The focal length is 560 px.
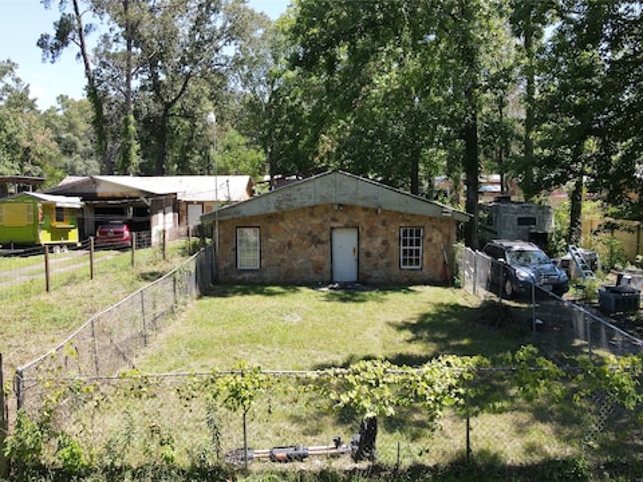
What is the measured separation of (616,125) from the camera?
1415cm

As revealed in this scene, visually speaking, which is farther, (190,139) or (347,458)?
(190,139)

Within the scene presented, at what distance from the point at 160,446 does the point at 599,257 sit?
21.8 metres

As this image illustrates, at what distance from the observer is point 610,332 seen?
30.7 feet

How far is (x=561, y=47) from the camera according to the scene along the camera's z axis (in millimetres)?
14666

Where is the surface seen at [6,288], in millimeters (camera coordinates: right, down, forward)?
(-8830, 1332, 15688)

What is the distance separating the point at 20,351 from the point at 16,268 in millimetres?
11629

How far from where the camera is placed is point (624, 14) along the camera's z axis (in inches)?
566

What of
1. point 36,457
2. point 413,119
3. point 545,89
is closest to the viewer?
point 36,457

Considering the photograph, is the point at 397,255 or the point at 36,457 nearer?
the point at 36,457

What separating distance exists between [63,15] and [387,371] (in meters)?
38.0

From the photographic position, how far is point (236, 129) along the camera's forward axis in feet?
204

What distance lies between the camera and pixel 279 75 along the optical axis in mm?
41626

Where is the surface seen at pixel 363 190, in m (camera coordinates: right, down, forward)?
(1.54, -1.83, 20.30)

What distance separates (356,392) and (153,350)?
6.68m

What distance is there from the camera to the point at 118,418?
24.4ft

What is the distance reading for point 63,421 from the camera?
21.8 ft

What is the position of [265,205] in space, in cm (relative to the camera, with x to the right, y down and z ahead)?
(-203, -130, 2041)

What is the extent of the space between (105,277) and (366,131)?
1885 cm

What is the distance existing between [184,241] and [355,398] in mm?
26434

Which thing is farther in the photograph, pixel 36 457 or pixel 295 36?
pixel 295 36

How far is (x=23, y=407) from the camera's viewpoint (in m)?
5.97

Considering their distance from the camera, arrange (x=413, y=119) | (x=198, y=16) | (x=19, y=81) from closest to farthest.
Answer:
(x=413, y=119) → (x=198, y=16) → (x=19, y=81)
